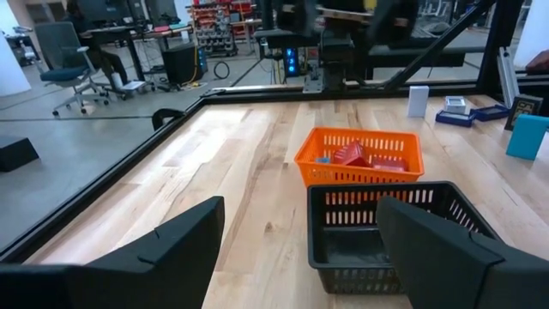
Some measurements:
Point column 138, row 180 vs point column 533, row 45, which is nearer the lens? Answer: Point column 138, row 180.
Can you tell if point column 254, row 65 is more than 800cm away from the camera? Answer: No.
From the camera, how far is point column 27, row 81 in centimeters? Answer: 423.0cm.
